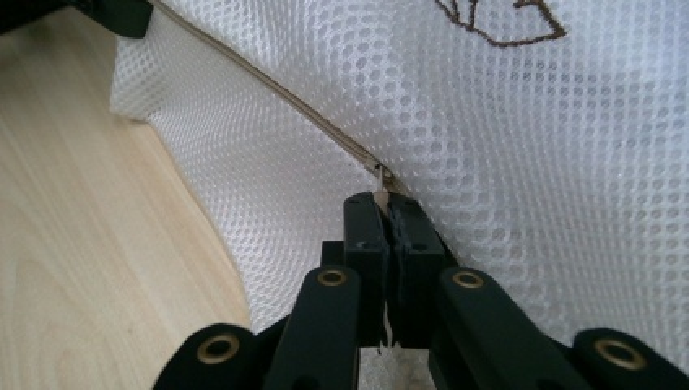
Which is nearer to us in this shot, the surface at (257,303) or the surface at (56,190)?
The surface at (257,303).

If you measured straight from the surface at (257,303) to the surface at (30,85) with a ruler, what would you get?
About 21.0 centimeters.

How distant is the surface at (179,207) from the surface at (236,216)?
About 3.2 centimeters.

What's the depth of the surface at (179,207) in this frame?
About 16.7 centimeters.

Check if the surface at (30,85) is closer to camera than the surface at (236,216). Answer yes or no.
No.

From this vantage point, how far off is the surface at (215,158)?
About 16.4 centimeters.

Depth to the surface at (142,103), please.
About 19.1 centimeters.

